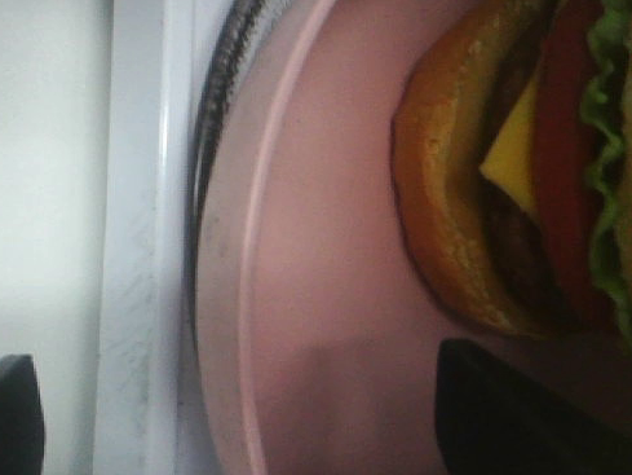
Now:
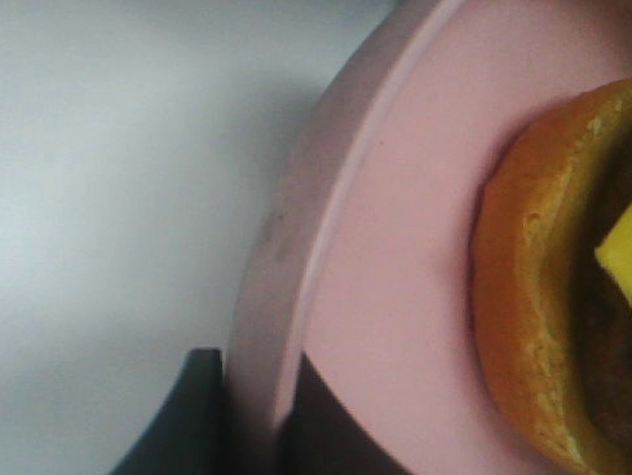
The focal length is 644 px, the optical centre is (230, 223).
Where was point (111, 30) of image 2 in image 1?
out of view
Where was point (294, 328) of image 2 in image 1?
moved
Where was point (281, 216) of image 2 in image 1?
moved
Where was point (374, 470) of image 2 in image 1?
on the gripper
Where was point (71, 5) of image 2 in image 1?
out of view
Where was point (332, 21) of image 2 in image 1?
out of view
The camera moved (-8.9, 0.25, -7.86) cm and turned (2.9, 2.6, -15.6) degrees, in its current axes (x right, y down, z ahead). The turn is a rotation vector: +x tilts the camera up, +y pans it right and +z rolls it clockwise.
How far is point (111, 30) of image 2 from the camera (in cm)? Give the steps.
In image 1: out of view, so can't triangulate
Estimated depth ≈ 19.9 cm
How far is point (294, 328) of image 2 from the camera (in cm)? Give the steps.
In image 1: it moved, so can't triangulate
Estimated depth ≈ 8.8 cm
